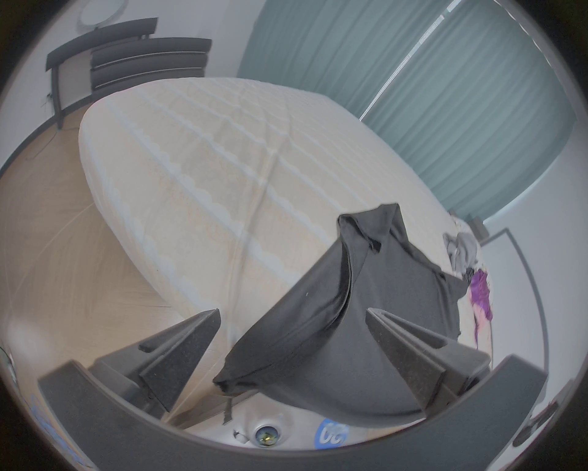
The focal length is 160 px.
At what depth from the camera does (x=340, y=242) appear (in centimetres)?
20.5

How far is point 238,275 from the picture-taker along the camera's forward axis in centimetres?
13.9

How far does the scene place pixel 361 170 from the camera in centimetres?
39.1

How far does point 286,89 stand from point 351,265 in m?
0.85

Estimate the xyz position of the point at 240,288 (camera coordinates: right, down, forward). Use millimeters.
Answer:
(-48, 48, 135)

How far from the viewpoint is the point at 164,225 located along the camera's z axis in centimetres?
12.8

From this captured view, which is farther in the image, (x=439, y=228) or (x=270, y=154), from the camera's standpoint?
(x=439, y=228)

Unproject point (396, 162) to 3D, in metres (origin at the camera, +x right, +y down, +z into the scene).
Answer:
(0.602, -0.424, 0.772)

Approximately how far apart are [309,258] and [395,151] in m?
1.69

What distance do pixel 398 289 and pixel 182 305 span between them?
0.29 meters

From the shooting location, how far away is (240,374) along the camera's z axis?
0.328ft

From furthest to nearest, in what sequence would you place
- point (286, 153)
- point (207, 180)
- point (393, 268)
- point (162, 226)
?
point (286, 153)
point (393, 268)
point (207, 180)
point (162, 226)

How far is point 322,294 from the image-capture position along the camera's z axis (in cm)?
16.2

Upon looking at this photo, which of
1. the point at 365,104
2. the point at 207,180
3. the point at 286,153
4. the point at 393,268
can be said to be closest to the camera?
the point at 207,180

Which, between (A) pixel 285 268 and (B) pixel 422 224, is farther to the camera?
(B) pixel 422 224

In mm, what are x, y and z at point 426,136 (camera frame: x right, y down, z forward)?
(1207, -893, 1018)

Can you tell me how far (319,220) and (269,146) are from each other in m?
0.16

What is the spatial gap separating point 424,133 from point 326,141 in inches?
56.25

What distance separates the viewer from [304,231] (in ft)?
0.65

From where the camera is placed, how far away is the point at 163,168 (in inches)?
5.87

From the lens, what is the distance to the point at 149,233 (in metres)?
0.12

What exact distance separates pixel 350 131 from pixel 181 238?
0.73m

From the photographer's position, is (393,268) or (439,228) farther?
(439,228)
